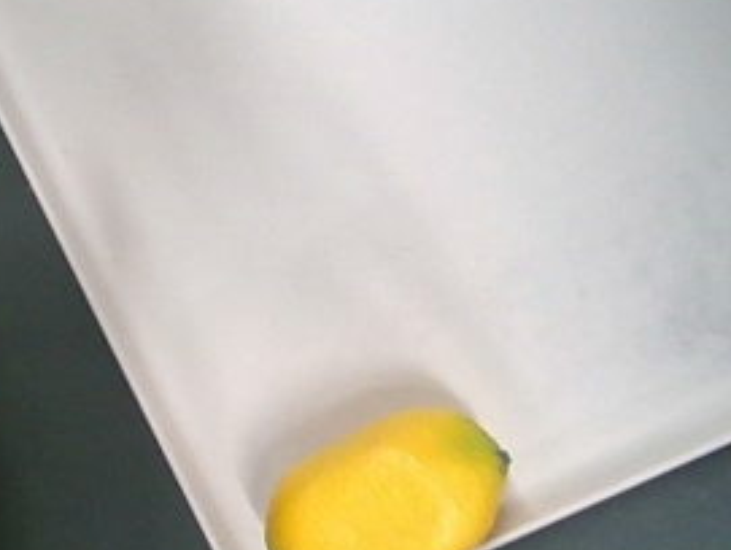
> Range to pixel column 581, row 241?
[A] 63.3 centimetres [B] 36.7 centimetres
[B]
> How far from the camera would you say pixel column 87, row 529 is?
[A] 76.6 centimetres [B] 39.1 centimetres [C] 150.3 centimetres
[B]
> How far does pixel column 713, row 303 lie from the point of view of this shot?
[A] 17.5 centimetres [B] 36.4 centimetres
[B]
> Compute the depth of pixel column 424, row 435 in camera coordinates.
[A] 34.1 centimetres [B] 16.4 centimetres [C] 49.1 centimetres [D] 23.7 centimetres
[A]
> I need to know: is pixel column 84, row 386 over 70 centimetres from the camera?
[A] No [B] Yes
[A]
> Is the gap between the camera and pixel column 610, row 12 smaller than 83 centimetres?
[A] Yes [B] No
[A]
